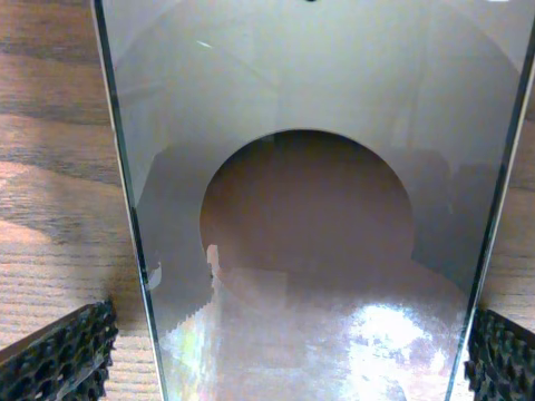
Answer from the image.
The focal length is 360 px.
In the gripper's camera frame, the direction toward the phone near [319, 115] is up.
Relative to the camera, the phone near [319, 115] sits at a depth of 7.0 cm.
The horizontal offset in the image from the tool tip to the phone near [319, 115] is 0.5 cm right.
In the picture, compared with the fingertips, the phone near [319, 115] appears higher.
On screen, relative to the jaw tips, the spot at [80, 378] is lower.
